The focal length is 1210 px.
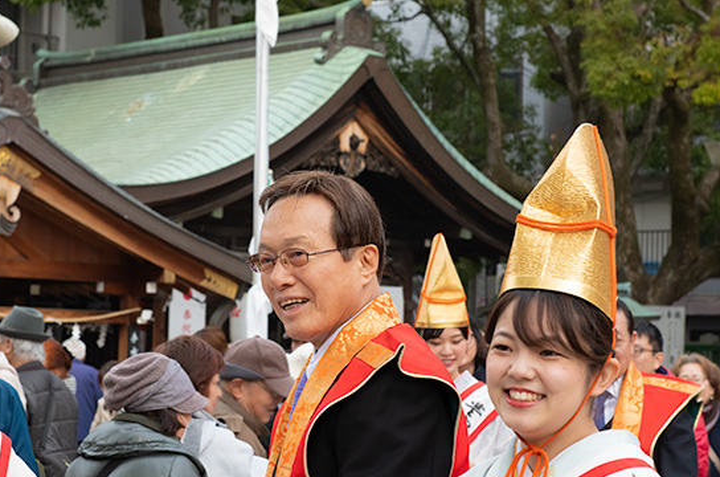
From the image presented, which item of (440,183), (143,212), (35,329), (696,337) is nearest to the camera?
(35,329)

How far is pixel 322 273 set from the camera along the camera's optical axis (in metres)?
2.81

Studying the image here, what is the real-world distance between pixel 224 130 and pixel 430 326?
6.83 m

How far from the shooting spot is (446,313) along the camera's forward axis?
5768 millimetres

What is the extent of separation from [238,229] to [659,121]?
1066 centimetres

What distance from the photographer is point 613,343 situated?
7.99 ft

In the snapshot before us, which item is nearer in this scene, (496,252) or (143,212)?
(143,212)

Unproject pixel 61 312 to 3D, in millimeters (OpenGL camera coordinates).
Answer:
(-2596, -638, -10431)

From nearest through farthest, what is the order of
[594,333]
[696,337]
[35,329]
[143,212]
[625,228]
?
[594,333] < [35,329] < [143,212] < [625,228] < [696,337]

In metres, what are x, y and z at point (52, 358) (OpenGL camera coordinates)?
(-2.12, -0.82, -8.24)

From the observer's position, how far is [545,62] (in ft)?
66.0

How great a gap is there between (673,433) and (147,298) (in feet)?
24.8

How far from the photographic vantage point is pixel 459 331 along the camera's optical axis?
5.78 meters

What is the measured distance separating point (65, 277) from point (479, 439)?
6133mm

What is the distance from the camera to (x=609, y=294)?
2447 mm

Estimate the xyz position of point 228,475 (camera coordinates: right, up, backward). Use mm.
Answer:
(-514, -923, -4702)

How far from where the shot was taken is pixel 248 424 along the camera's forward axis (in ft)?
18.7

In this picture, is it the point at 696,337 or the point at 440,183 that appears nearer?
the point at 440,183

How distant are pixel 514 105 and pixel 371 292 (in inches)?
868

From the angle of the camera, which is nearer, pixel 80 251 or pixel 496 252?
pixel 80 251

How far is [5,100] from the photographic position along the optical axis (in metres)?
9.91

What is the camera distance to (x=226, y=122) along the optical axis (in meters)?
12.5

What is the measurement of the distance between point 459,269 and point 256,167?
11470mm
